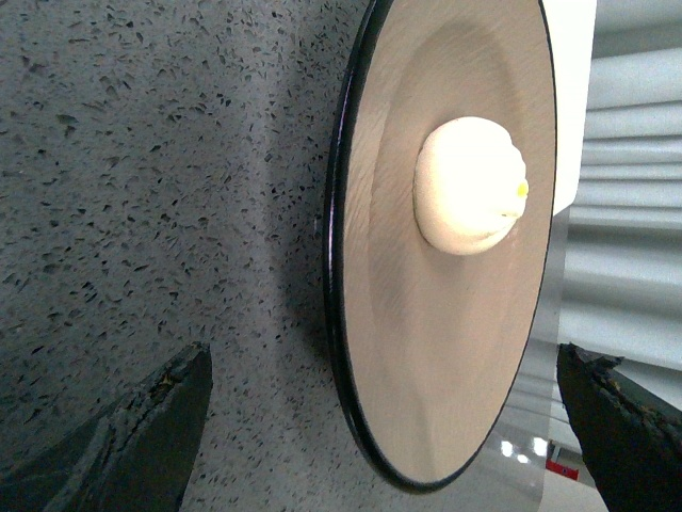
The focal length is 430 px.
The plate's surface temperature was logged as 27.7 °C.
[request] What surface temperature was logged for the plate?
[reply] 27.7 °C
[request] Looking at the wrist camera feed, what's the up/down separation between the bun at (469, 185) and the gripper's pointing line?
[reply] up: 14 mm
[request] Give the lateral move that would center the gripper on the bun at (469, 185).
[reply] right: 40 mm
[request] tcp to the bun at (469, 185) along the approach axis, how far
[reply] 78 mm
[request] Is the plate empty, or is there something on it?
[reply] The plate has a round, pale item on it.
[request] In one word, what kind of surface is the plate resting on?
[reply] Countertop
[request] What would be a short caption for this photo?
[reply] Bun-like item on a dark-rimmed plate
